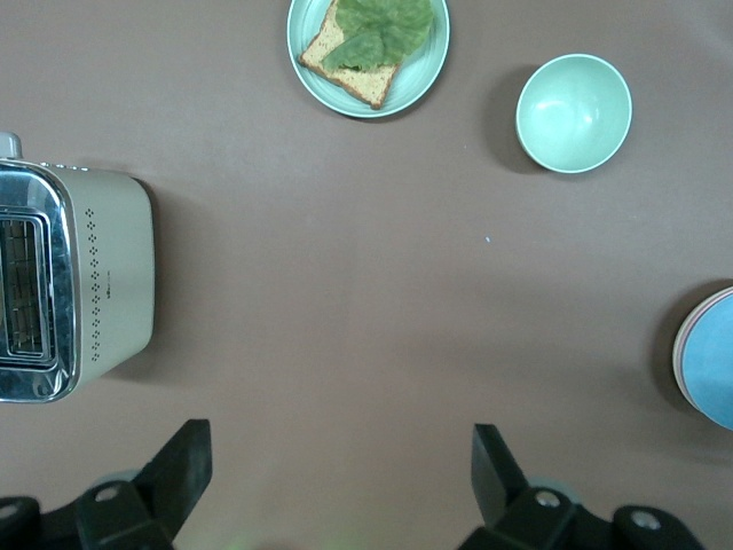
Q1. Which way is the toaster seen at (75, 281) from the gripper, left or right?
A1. Left.

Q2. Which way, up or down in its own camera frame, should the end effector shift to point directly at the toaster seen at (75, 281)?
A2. Up.

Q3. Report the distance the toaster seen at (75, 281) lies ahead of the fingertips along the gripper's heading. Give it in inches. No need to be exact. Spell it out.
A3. Eleven inches.

